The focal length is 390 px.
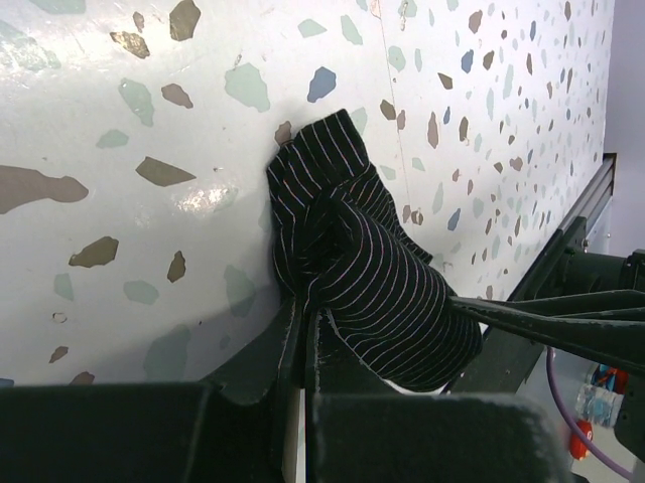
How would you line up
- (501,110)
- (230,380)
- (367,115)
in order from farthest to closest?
1. (501,110)
2. (367,115)
3. (230,380)

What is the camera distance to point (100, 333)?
0.12 m

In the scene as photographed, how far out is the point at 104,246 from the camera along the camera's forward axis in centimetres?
11.4

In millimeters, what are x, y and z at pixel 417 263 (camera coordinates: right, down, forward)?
(36, 8, 160)

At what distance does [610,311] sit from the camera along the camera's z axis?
0.14 metres

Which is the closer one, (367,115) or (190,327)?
(190,327)

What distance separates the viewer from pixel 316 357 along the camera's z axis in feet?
0.29

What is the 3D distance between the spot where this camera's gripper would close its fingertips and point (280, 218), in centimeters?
3.6

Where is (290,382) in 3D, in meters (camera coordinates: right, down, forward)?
(-0.008, 0.028, 0.079)

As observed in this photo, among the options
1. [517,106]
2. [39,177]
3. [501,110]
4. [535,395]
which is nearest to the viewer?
[39,177]

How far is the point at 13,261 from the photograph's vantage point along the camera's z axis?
0.10 meters

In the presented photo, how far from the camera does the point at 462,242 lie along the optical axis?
28.3 cm

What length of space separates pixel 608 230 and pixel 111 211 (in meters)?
0.79

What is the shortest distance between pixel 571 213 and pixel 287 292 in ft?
1.56

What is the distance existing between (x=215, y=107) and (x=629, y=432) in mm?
200

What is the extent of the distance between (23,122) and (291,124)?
87mm

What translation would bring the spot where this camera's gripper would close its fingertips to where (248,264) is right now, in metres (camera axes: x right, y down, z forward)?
(-0.023, -0.017, 0.003)

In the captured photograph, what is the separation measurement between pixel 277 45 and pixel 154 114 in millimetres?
56

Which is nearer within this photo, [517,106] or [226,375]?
[226,375]

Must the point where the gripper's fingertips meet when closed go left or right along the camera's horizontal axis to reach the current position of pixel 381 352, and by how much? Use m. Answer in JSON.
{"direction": "right", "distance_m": 0.030}

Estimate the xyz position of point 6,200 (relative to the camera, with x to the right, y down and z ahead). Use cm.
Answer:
(-8.0, -1.1, 9.6)

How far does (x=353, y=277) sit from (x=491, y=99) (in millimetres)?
215

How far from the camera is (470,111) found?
0.26m

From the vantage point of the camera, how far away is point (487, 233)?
313 mm

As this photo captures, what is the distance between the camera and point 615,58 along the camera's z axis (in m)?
0.56

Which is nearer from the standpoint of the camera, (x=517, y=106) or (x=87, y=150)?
(x=87, y=150)

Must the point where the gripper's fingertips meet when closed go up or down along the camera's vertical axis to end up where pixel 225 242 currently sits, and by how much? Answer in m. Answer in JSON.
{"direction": "up", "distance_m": 0.025}
